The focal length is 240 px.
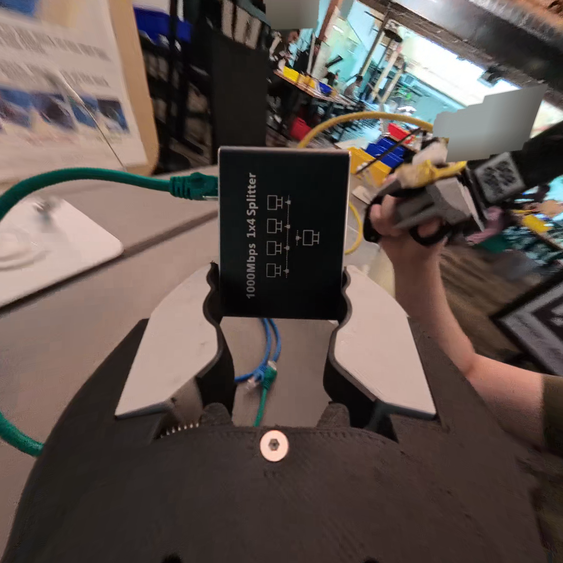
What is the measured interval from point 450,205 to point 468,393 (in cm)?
16.1

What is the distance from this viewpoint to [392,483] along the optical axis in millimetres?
45

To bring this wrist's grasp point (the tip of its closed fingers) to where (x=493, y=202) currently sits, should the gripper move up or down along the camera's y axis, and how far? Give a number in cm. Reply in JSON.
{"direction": "up", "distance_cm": 7.5}

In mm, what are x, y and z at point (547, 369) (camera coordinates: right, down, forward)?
(699, 231, 620)

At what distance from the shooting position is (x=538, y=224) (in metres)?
3.40

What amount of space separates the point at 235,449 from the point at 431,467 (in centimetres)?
4.2

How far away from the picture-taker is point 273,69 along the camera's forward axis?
3688 mm

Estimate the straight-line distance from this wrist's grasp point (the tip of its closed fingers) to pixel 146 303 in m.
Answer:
0.27

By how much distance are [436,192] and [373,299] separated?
0.402 feet

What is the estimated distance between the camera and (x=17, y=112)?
7.98 inches

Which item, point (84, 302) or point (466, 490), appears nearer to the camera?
point (466, 490)

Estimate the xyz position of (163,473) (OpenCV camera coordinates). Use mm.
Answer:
(-23, 37, 46)

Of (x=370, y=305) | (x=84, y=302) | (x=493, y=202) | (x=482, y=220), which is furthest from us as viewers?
(x=84, y=302)

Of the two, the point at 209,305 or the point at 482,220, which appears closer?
the point at 209,305

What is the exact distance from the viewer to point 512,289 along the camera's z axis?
11.019ft

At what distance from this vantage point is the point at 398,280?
0.35 meters

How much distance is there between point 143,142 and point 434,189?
1.115 ft

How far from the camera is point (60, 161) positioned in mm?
234

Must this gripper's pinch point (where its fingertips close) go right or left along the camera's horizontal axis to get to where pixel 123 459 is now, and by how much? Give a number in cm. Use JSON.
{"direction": "left", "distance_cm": 3.4}

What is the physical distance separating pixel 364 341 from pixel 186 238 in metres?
0.45

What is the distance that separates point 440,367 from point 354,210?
101.1 centimetres

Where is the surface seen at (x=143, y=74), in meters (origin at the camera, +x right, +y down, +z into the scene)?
(-0.167, -0.251, 0.287)

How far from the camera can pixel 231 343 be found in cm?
34.8

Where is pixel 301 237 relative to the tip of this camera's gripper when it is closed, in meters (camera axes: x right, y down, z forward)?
(0.010, -0.012, -0.029)

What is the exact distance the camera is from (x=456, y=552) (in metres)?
0.04

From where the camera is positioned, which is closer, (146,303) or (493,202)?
(493,202)

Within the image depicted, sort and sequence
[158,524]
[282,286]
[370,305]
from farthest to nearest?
[282,286] > [370,305] > [158,524]
